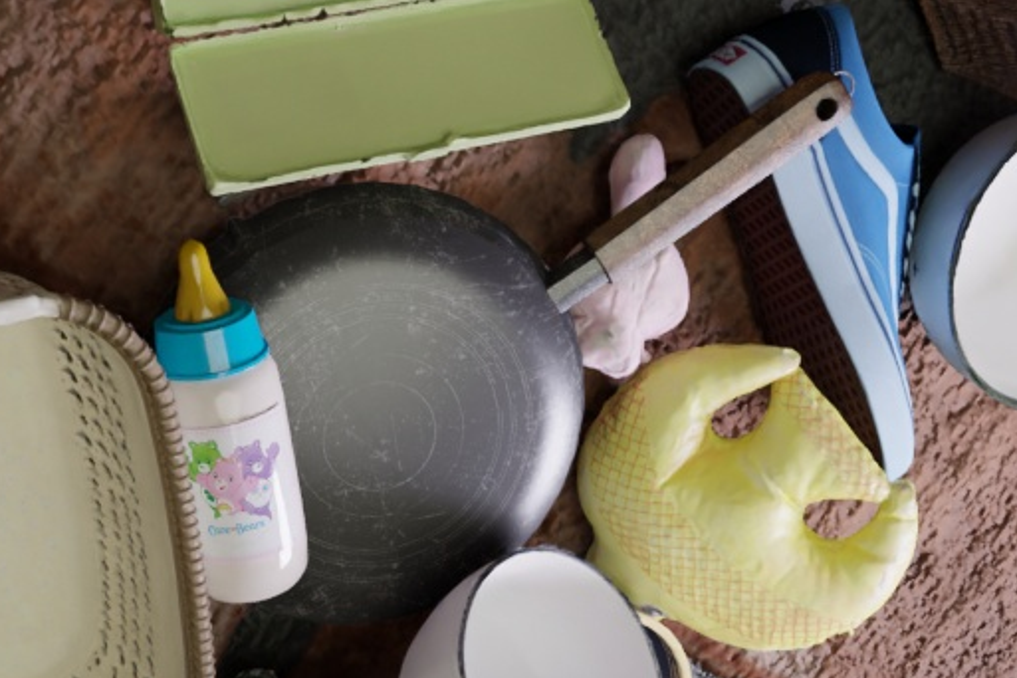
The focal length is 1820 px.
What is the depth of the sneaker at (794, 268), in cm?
85.9
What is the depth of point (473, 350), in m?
0.755
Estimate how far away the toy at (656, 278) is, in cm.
83.4
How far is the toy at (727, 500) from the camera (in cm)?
87.3
